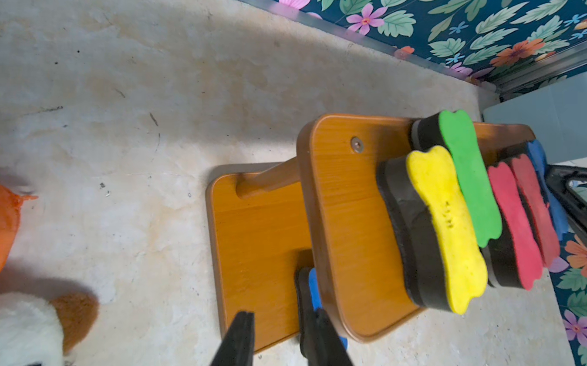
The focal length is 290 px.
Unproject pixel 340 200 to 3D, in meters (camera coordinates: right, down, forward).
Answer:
(0.021, 0.007, 0.132)

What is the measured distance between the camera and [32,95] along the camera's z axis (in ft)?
0.621

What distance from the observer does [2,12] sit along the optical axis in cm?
18.7

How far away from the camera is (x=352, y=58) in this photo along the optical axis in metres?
0.394

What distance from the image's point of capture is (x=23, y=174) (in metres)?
0.181

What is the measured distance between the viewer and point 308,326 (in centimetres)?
10.2

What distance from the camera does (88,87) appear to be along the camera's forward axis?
209 mm

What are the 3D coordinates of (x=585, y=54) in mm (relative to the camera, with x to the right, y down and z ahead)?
(582, -243, 580)

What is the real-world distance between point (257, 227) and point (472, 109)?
54.0cm

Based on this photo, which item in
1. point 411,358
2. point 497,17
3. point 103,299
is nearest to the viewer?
point 103,299

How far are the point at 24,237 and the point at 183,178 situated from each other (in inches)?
4.02

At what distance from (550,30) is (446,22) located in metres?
0.238

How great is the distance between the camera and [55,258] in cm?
18.4

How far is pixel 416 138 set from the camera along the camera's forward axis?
170mm

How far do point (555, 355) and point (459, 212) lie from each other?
65.3cm

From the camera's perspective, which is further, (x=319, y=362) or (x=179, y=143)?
(x=179, y=143)

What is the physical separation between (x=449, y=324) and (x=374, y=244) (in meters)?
0.349

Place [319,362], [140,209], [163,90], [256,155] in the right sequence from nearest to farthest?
[319,362]
[140,209]
[163,90]
[256,155]

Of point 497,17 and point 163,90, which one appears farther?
point 497,17

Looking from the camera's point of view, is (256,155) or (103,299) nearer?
(103,299)

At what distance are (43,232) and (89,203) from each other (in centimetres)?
2.9

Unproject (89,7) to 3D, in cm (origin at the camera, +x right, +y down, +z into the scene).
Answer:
(-16.2, -13.1, 21.7)

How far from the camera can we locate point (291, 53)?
1.087 ft
